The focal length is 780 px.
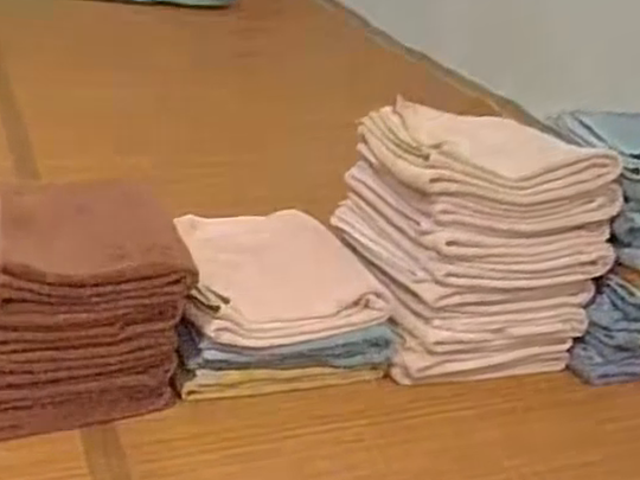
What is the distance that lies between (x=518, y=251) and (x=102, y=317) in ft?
1.12

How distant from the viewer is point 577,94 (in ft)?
5.47

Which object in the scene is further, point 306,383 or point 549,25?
point 549,25

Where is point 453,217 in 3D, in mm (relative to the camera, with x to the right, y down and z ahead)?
(101, -17, 623)

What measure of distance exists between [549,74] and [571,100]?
0.11m

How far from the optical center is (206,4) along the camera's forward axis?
62.96 inches

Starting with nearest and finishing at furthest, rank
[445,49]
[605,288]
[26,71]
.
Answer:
[605,288] → [26,71] → [445,49]

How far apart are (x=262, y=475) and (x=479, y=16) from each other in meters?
1.57

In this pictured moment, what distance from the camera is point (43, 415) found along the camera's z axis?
1.691ft

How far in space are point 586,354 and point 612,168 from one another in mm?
166

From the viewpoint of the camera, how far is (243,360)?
1.938 feet

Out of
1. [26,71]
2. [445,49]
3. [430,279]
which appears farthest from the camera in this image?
[445,49]

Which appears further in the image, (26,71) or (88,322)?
(26,71)

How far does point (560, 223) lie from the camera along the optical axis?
2.169ft

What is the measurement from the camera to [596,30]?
166.5 centimetres

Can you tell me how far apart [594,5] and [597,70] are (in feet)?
0.43

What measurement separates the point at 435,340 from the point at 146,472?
0.25 meters

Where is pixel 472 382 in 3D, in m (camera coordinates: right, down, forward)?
(0.124, 0.119, 0.667)

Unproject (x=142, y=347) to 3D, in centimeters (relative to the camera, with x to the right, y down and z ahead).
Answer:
(-12.4, 7.6, 53.3)

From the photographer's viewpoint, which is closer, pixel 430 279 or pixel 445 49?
pixel 430 279

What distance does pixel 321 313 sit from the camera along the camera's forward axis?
61.0 cm

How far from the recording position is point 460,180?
0.62m

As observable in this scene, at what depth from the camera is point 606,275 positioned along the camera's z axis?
0.69 metres
